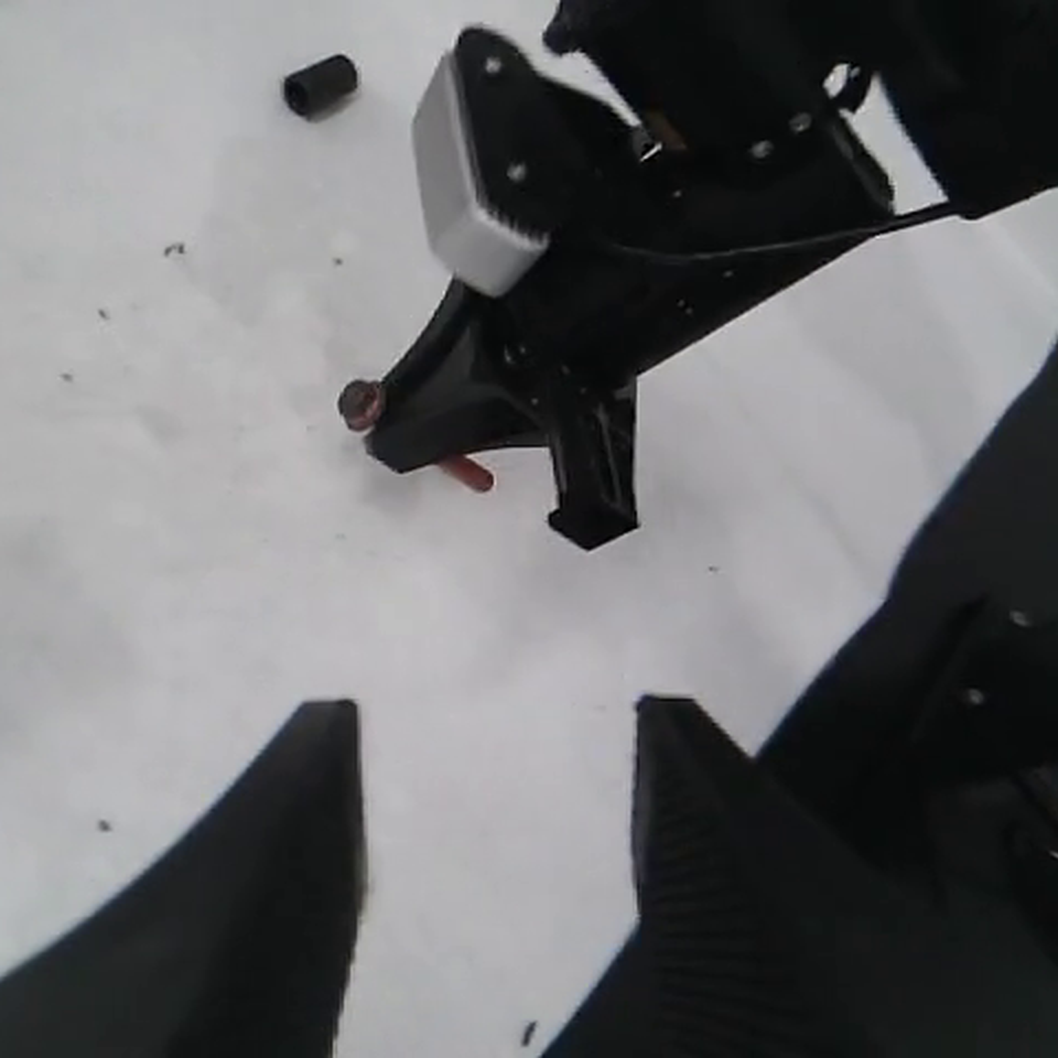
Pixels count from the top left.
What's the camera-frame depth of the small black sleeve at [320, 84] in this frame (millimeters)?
485 mm
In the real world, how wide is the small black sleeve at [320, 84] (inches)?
1.0 in
